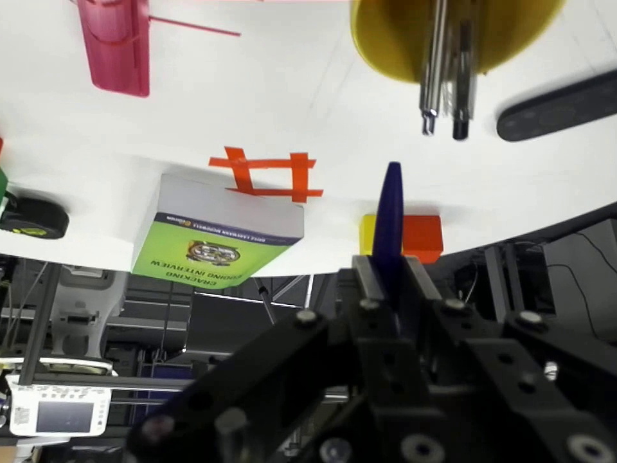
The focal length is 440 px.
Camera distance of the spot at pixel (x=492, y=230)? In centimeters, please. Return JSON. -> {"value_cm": 61.2}
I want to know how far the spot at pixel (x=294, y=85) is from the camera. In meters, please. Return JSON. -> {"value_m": 0.352}
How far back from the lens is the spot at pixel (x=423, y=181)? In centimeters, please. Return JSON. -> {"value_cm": 49.1}
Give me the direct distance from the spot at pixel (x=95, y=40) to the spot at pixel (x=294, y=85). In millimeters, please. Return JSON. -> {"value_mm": 145}
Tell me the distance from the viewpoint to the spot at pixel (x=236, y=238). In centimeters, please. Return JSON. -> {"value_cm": 52.4}
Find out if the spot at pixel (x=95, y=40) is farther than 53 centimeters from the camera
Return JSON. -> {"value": false}
